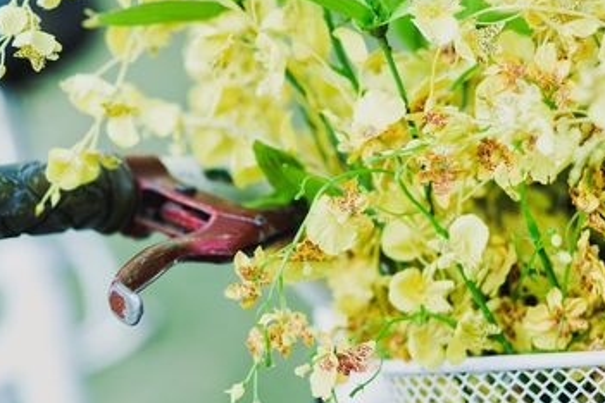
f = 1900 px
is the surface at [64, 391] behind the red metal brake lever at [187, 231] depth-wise Yep
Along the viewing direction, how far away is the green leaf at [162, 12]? The green leaf at [162, 12] sits about 74.6 cm away.
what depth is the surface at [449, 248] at That's 69.1 cm.
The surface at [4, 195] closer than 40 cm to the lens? Nope
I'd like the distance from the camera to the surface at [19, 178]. It's 76.6 cm away.
